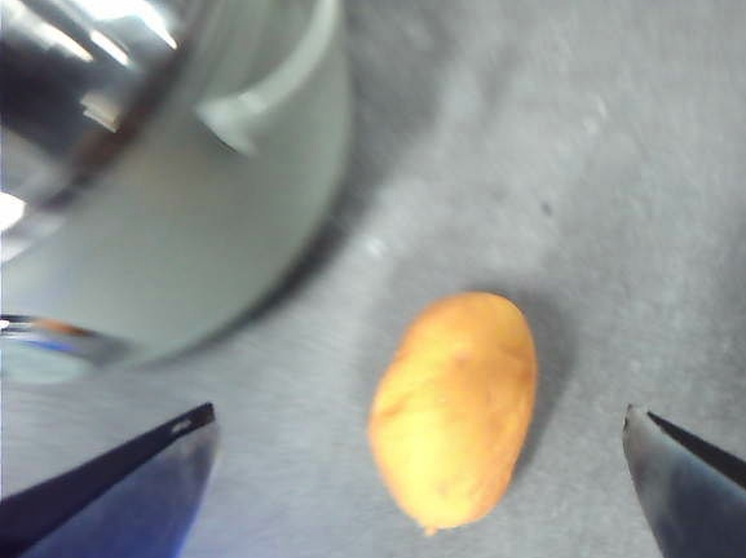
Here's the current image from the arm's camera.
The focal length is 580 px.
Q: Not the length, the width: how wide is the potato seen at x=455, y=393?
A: Just about 6.0 cm.
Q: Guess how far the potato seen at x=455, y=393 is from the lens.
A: Maybe 21.0 cm.
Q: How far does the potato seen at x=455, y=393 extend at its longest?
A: Estimated 9.2 cm.
